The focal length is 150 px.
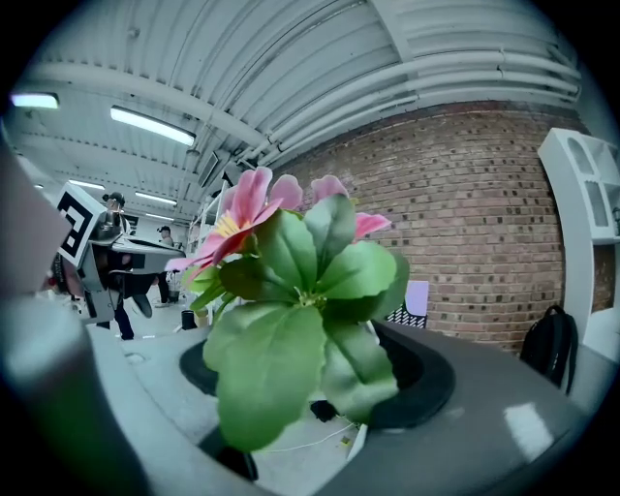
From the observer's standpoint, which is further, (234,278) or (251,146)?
(251,146)

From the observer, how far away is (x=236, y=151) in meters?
2.005

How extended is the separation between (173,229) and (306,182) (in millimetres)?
4815

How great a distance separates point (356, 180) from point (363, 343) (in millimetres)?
1353

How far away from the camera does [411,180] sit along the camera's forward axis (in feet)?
2.992

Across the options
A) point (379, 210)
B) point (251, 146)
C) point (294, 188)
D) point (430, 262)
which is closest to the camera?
point (294, 188)

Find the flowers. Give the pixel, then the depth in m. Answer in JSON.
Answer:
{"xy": [290, 290], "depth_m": 0.091}

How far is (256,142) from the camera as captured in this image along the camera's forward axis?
168.7cm

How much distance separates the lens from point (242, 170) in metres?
2.091

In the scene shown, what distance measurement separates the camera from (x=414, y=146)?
900 mm

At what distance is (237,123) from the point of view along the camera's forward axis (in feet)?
4.702

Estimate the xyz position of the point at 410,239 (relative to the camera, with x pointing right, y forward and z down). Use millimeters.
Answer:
(687, 892, -51)

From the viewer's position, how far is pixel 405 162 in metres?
0.944

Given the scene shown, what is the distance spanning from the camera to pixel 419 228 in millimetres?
857

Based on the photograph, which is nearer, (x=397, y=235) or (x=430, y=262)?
(x=430, y=262)

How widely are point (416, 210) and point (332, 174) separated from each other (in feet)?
2.775

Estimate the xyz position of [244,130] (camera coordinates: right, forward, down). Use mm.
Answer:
(-851, 1522, -1527)

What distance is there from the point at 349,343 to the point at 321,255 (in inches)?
2.09
